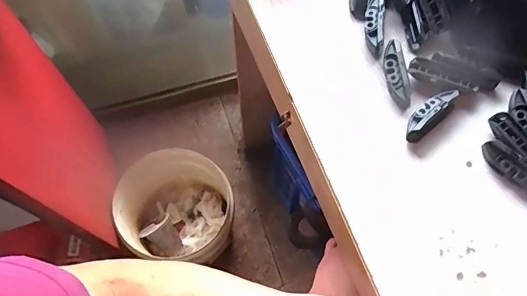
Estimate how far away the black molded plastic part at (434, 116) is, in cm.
40.6
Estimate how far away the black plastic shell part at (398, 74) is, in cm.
41.8
